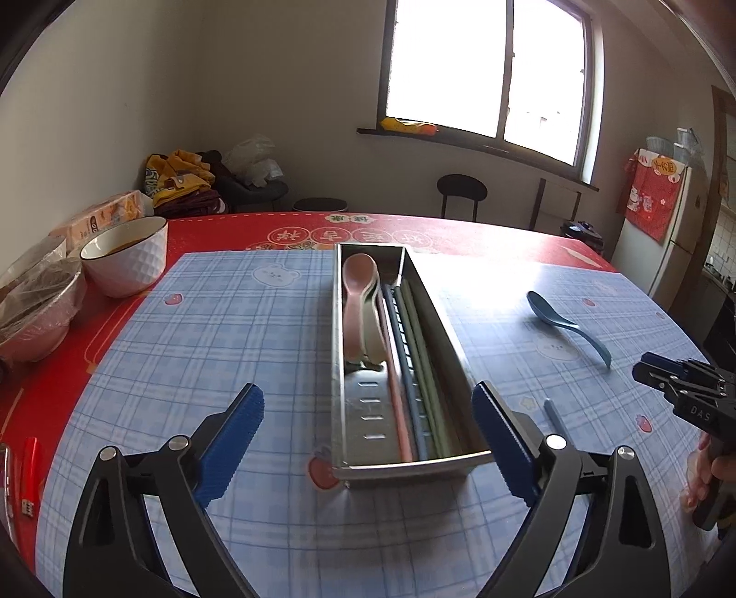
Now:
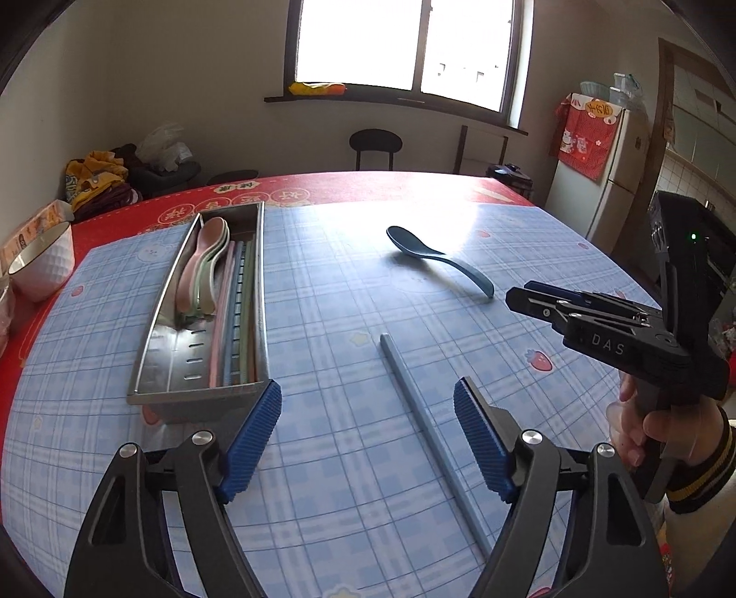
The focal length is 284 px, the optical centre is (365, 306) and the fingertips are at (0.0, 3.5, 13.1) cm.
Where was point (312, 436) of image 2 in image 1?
[507, 493]
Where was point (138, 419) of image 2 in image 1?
[304, 482]
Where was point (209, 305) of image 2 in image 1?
[379, 354]
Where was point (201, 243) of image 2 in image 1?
[350, 280]
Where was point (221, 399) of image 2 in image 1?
[442, 472]
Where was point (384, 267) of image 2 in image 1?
[528, 332]
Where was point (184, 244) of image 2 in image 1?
[337, 278]
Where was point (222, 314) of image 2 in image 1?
[394, 366]
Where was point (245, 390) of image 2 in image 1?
[467, 463]
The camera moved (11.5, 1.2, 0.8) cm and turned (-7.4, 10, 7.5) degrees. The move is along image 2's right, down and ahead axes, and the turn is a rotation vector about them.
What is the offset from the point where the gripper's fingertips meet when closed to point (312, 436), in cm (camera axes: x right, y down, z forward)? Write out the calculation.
Match in image 1: (507, 493)
Lens distortion: too large to triangulate
Depth by eye ≈ 16.2 cm
Right of the camera ≈ -3.4 cm
Down from the camera ≈ 8.1 cm
Offset = (right, down, depth) - fingertips = (-3.4, 8.1, 16.2) - (0.0, 3.5, 13.1) = (-3.4, 4.6, 3.1) cm
Between the fingers? no
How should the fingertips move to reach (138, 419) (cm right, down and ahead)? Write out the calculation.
Match in image 1: (304, 482)
Lens distortion: too large to triangulate
Depth by eye ≈ 14.5 cm
Right of the camera ≈ -16.7 cm
Down from the camera ≈ 8.3 cm
Offset = (right, down, depth) - fingertips = (-16.7, 8.3, 14.5) - (0.0, 3.5, 13.1) = (-16.7, 4.8, 1.4) cm
Between the fingers? no
